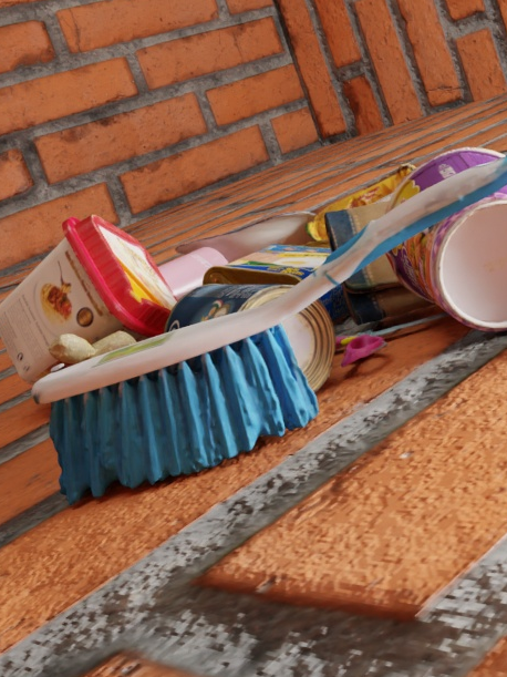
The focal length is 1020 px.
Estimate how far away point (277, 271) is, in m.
0.784
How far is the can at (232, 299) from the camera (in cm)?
66.1
